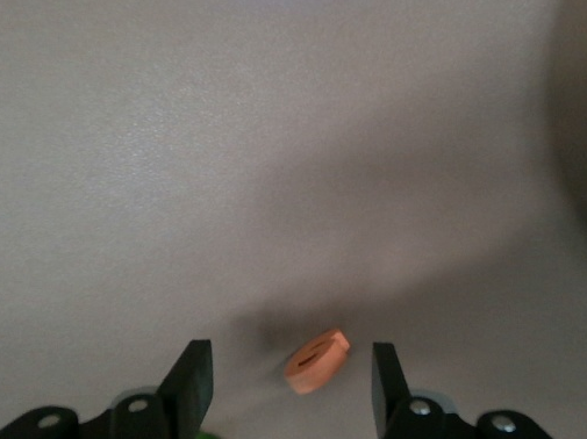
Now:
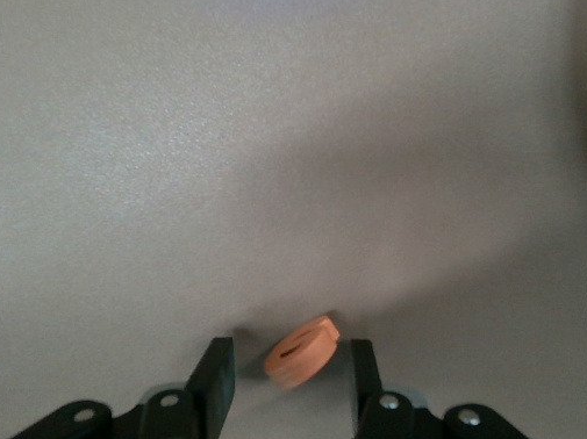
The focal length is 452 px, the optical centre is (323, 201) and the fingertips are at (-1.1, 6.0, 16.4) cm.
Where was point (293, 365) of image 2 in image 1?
[309, 372]
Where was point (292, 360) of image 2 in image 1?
[309, 368]
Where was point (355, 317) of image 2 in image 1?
[359, 315]
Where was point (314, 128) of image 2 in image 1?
[323, 137]
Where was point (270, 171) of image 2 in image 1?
[281, 178]
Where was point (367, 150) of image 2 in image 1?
[371, 159]
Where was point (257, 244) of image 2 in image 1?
[272, 253]
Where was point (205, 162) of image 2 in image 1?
[220, 170]
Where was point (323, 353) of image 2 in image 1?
[336, 361]
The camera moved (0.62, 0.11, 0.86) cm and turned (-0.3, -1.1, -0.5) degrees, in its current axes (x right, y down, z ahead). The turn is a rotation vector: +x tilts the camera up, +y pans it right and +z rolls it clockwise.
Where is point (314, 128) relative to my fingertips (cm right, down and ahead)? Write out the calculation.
Match in image 1: (323, 137)
Lens distortion: small
With the camera's turn undone = (323, 137) rotated by (0.3, 1.1, 0.5) degrees = (332, 135)
Parallax in x = 332 − 314 = 18 px
Pixels from centre = 332 − 323 = 9 px
Depth = (focal length × move right − pixels from centre × move ahead) / parallax = (452 × 0.62 − 9 × 0.86) / 18 = (280.24 − 7.74) / 18 = 272.5 / 18 = 15.1 cm
Right of the camera = (x − centre x) × depth / focal length = (314 − 323) × 15.1 / 452 = -0.3 cm
Down from the camera = (y − centre y) × depth / focal length = (128 − 201) × 15.1 / 452 = -2.4 cm
From the fingertips = (right, down, depth) − fingertips = (-0.3, -2.4, 15.1) − (-1.1, 6.0, 16.4) = (0.8, -8.4, -1.3) cm
Would closing now pinch that exact spot? no
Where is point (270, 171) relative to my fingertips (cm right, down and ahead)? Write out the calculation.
Match in image 1: (281, 178)
Lens distortion: small
With the camera's turn undone = (281, 178) rotated by (0.3, 1.1, 0.5) degrees = (290, 175)
Parallax in x = 290 − 270 = 20 px
Pixels from centre = 290 − 323 = -33 px
Depth = (focal length × move right − pixels from centre × move ahead) / parallax = (452 × 0.62 − (-33) × 0.86) / 20 = (280.24 − (-28.38)) / 20 = 308.62 / 20 = 15.4 cm
Right of the camera = (x − centre x) × depth / focal length = (270 − 323) × 15.4 / 452 = -1.8 cm
Down from the camera = (y − centre y) × depth / focal length = (171 − 201) × 15.4 / 452 = -1.0 cm
From the fingertips = (right, down, depth) − fingertips = (-1.8, -1.0, 15.4) − (-1.1, 6.0, 16.4) = (-0.7, -7.0, -1.0) cm
Would closing now pinch that exact spot? no
